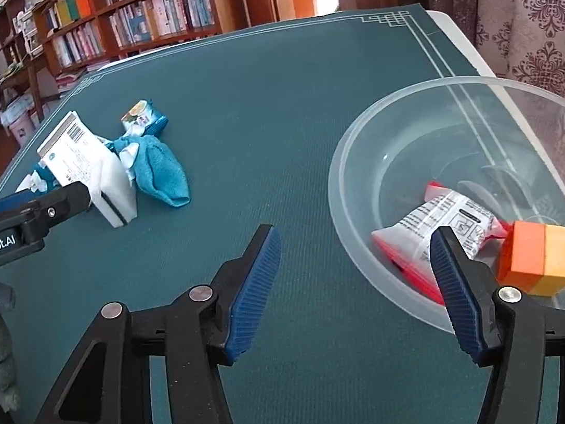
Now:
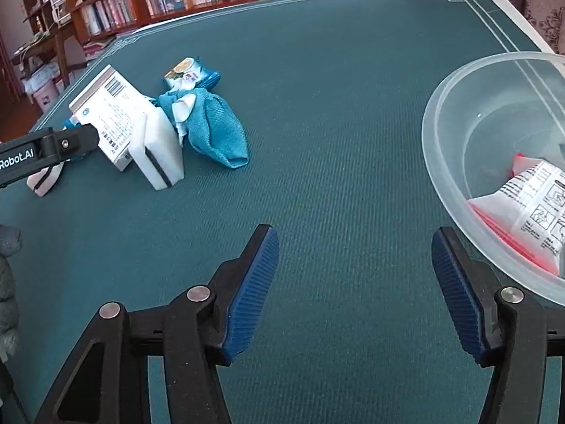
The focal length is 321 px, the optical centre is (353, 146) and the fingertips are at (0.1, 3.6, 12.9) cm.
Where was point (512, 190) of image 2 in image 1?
[412, 222]
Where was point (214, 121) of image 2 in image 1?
[156, 167]
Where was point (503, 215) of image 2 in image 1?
[403, 246]
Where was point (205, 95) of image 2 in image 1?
[146, 144]
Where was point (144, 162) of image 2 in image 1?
[101, 204]
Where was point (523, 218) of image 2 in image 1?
[420, 249]
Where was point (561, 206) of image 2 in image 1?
[463, 235]
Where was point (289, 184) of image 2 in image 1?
[226, 219]
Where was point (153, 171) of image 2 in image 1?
[109, 212]
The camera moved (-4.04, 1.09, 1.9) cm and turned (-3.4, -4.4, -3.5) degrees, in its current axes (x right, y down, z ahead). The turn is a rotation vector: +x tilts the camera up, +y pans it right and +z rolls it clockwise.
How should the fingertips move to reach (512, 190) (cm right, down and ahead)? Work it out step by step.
Same point in image 1: (412, 222)
Lens distortion: too large to triangulate
Depth ≈ 15.5 cm
Right of the camera ≈ 8.5 cm
Down from the camera ≈ 2.3 cm
Offset = (right, down, depth) - fingertips = (8.5, 2.3, 15.5) - (0.1, 3.6, 12.9) = (8.4, -1.3, 2.6) cm
Between the fingers? no
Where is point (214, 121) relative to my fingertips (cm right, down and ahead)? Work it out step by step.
Same point in image 1: (156, 167)
Lens distortion: too large to triangulate
Depth ≈ 21.2 cm
Right of the camera ≈ -9.8 cm
Down from the camera ≈ -1.8 cm
Offset = (right, down, depth) - fingertips = (-9.8, -1.8, 21.2) - (0.1, 3.6, 12.9) = (-9.9, -5.4, 8.3) cm
Between the fingers? no
